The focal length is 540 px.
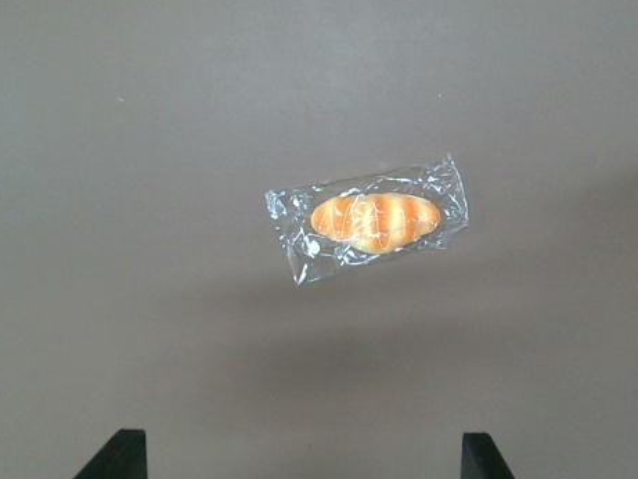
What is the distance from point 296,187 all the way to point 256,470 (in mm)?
334

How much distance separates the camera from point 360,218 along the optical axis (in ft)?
1.825

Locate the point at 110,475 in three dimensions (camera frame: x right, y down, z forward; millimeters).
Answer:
(-49, 56, 128)

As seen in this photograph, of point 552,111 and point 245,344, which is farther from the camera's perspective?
point 245,344

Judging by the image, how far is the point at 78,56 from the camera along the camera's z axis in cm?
55.9

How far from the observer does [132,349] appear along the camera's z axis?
611mm

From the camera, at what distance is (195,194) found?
57.8 centimetres

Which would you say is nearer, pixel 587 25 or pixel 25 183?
pixel 587 25

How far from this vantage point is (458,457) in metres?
0.615

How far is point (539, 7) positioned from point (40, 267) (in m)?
0.594

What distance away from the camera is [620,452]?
0.609 metres

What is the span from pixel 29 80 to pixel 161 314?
280 mm

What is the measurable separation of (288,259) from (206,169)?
0.422ft

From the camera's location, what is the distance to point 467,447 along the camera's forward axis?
0.473ft

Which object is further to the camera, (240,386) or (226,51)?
(240,386)

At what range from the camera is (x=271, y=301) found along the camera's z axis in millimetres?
593

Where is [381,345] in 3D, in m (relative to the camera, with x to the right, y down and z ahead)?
(0.070, 0.118, 0.596)

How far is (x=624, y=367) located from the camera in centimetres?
59.3

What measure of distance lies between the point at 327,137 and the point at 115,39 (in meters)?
0.237

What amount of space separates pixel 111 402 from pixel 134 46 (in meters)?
0.393

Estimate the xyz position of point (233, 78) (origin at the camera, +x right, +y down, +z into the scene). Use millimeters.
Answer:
(-88, -166, 556)
